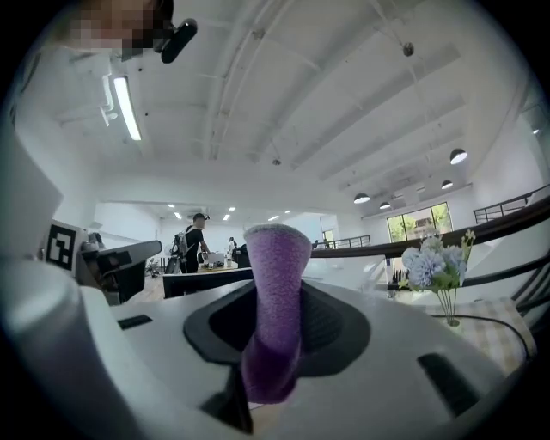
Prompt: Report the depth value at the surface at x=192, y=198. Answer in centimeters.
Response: 282.4

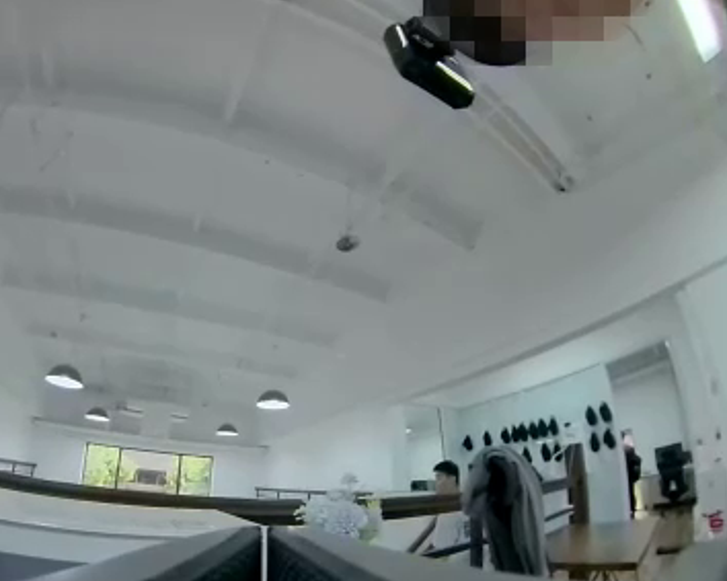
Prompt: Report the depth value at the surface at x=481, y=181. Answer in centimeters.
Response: 311.1

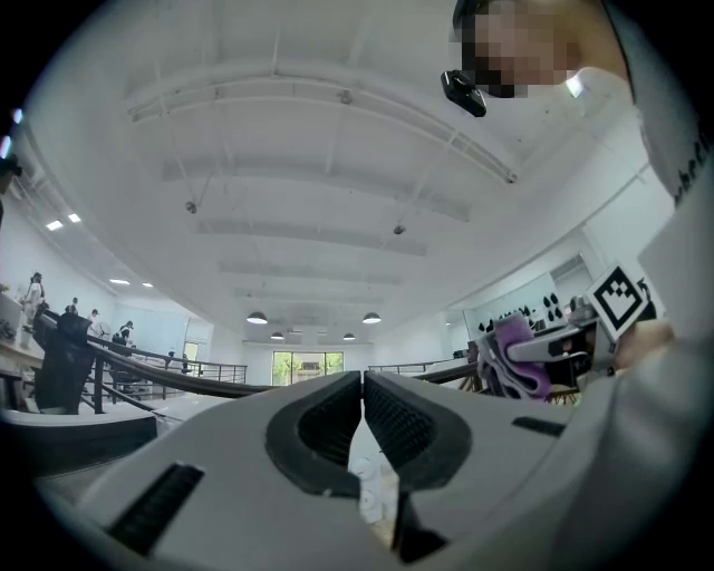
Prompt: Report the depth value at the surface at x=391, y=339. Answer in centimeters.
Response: 586.5

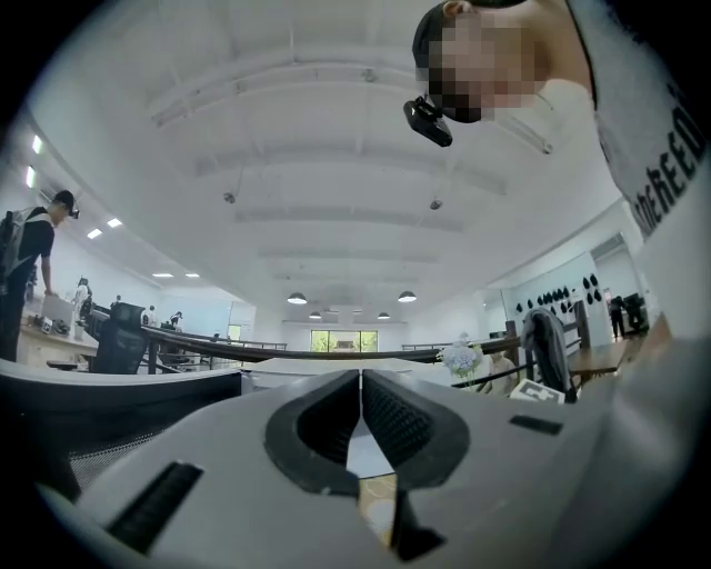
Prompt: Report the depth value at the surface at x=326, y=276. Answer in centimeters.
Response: 563.0

